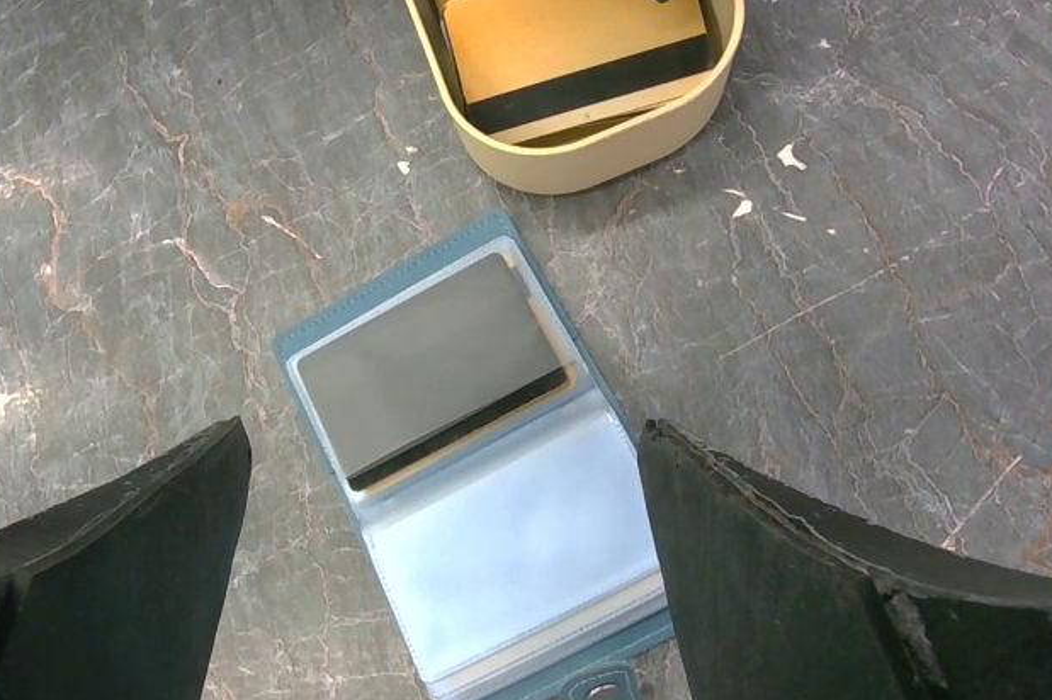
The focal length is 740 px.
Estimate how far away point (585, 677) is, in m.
0.232
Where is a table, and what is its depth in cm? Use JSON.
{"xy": [158, 197], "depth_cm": 31.6}
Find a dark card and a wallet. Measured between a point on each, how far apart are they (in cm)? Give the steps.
Dark card: at (430, 367), depth ≈ 26.0 cm
Wallet: at (532, 571), depth ≈ 23.5 cm
Difference in the image plane ≈ 7.3 cm
Depth difference = 26.0 − 23.5 = 2.5 cm
Total distance = √(difference in the image plane² + depth difference²) = √(7.3² + 2.5²) = 7.7 cm
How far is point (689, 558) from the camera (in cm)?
11.9
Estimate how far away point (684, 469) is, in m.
0.123
